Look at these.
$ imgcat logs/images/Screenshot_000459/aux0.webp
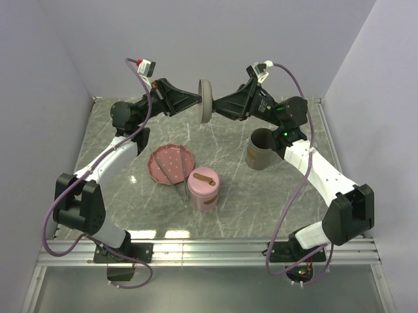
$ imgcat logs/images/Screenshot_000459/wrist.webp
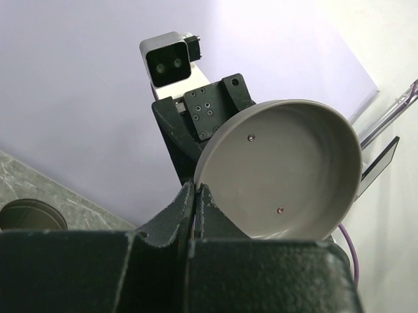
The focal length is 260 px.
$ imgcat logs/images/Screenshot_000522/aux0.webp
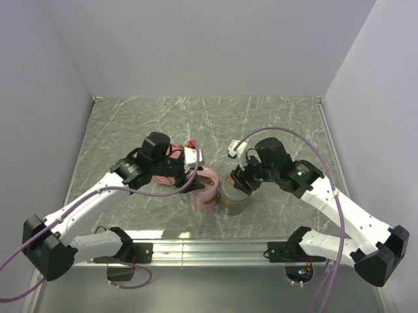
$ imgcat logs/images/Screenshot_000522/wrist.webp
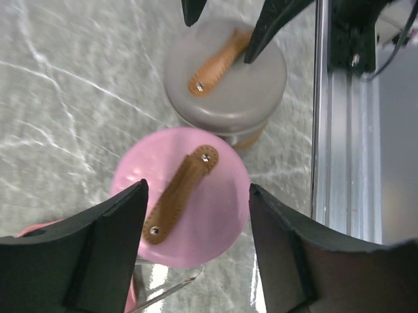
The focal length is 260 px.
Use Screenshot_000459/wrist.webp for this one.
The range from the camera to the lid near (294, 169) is 17 cm.
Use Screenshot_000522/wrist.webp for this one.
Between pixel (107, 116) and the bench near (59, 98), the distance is 8 cm.
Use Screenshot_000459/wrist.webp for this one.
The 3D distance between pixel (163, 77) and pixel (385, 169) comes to 98 cm.
